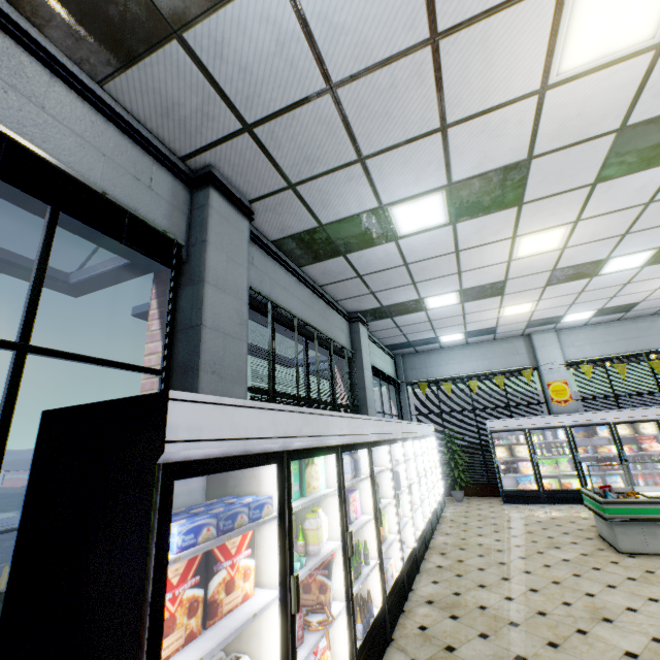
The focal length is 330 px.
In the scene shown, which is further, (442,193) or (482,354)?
(482,354)

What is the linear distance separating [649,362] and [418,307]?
24.4ft

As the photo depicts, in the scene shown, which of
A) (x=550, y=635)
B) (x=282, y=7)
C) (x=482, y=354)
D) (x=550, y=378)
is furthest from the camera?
(x=482, y=354)

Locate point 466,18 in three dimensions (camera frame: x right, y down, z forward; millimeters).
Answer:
(1038, -2369, 2506)

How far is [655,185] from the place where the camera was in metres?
4.46

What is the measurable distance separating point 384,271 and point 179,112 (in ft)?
13.5

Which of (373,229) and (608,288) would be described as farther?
(608,288)

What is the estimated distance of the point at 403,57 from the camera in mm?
2736

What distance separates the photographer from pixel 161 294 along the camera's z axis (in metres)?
3.37

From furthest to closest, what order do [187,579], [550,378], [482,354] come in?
1. [482,354]
2. [550,378]
3. [187,579]

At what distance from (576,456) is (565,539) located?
3767 mm

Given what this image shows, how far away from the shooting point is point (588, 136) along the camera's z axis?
3.63m

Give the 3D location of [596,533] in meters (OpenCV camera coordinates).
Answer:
(5.12, 3.91, 6.34)

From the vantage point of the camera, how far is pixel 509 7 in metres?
2.46

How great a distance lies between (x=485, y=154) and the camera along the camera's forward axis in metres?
3.76

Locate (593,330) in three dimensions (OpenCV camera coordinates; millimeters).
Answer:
(8471, 17, 10609)

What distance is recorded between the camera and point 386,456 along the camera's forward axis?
491cm

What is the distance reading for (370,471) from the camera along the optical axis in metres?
3.90

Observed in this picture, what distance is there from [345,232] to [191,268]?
2508mm

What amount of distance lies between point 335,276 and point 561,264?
4457 millimetres

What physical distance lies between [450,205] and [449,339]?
7.35m

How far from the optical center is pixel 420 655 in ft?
10.6

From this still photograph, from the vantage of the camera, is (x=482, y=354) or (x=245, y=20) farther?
(x=482, y=354)
